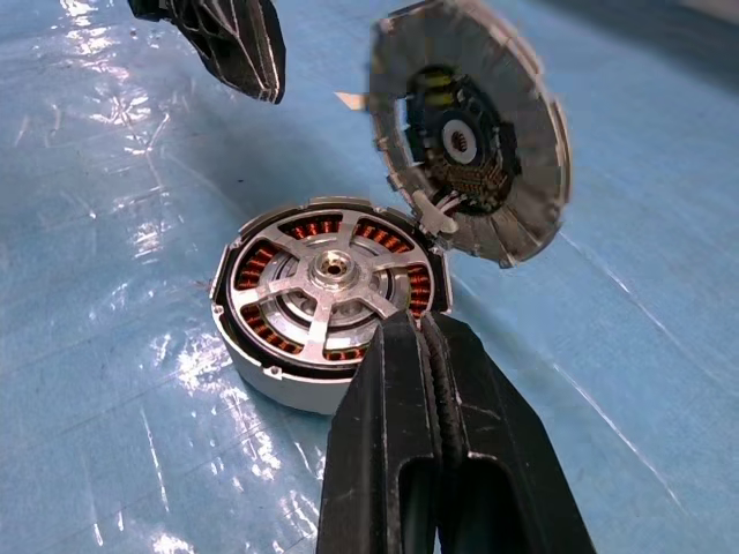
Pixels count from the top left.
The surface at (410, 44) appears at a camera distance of 142 mm.
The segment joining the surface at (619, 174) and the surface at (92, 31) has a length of 442 mm.
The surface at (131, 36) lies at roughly 390 mm from the camera.
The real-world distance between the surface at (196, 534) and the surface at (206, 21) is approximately 173 mm.
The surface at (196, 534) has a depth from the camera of 153 mm.
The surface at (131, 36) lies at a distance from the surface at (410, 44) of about 359 mm.
